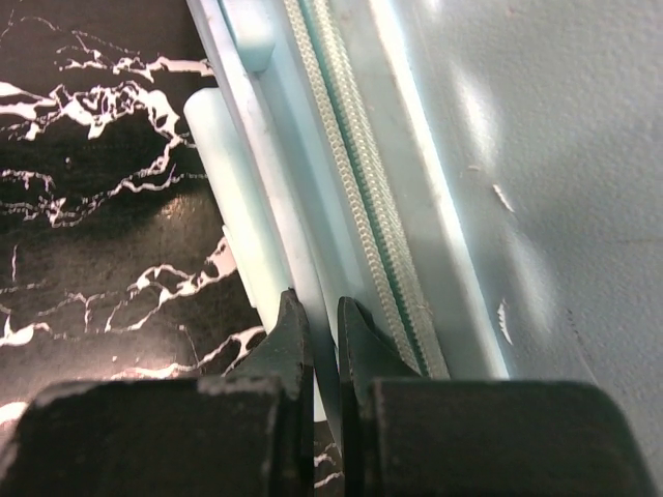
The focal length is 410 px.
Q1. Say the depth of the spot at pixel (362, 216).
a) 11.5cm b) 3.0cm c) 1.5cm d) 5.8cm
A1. a) 11.5cm

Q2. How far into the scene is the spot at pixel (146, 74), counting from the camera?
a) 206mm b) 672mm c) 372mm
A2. a) 206mm

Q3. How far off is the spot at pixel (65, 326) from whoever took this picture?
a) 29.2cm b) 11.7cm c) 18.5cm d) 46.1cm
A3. c) 18.5cm

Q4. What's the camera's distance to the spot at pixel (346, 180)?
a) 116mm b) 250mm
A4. a) 116mm

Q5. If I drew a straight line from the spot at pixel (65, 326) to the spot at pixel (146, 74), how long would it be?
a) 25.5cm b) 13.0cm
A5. b) 13.0cm

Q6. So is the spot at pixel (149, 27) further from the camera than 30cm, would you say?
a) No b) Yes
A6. a) No

